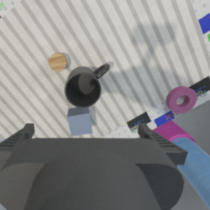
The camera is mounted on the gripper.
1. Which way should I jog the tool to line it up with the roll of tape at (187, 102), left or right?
Right.
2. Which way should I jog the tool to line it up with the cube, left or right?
Left.
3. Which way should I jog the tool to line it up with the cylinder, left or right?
Left.
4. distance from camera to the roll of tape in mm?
Around 423 mm.
